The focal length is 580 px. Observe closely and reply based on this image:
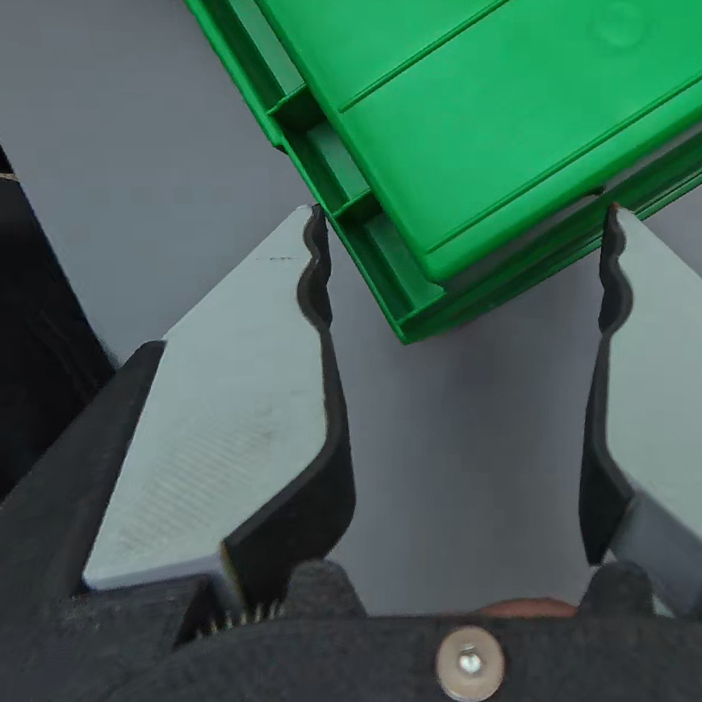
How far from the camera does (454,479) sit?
0.742ft

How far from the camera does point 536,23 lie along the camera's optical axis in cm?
10.2

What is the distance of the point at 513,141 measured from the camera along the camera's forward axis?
10.7 cm

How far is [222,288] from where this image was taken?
0.359ft

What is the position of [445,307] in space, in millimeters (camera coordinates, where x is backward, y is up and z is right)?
(-151, 13, 27)

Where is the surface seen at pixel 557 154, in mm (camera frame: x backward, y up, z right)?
(-105, 39, 41)

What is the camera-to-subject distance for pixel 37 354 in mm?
241

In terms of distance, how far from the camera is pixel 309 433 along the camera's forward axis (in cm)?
8.0

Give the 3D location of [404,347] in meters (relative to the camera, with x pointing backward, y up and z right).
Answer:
(-0.225, 0.004, 0.024)

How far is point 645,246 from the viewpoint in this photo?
4.09 inches

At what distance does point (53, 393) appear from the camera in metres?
0.237

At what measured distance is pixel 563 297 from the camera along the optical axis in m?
0.203
